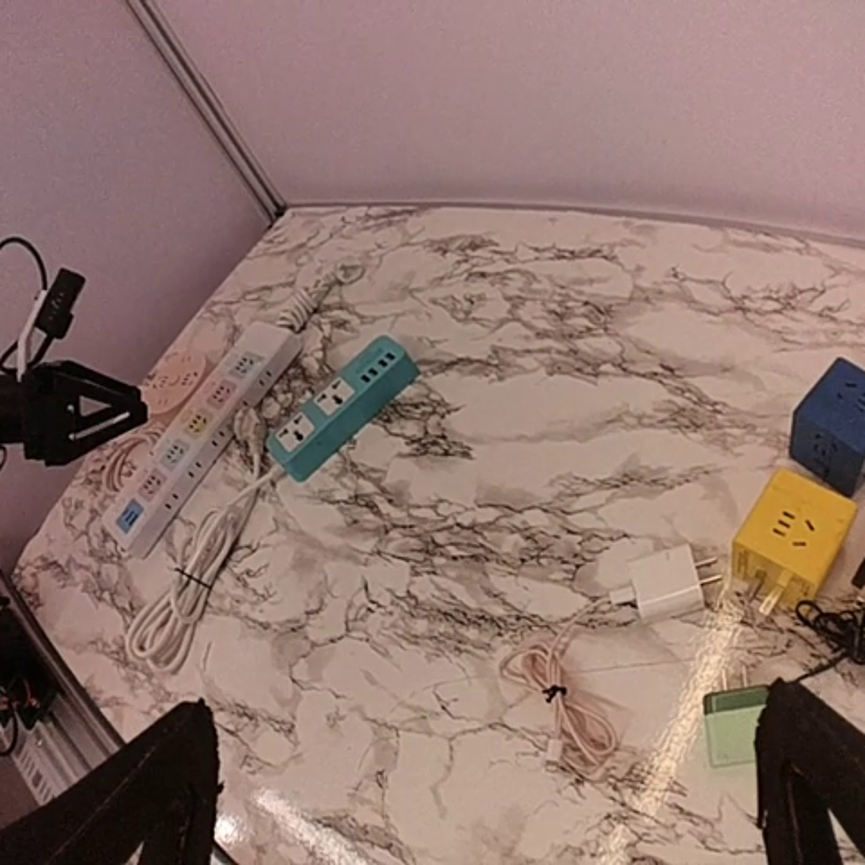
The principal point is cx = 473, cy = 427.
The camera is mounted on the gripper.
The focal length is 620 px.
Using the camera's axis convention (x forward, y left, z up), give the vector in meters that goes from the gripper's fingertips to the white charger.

(0.277, -0.116, -0.046)

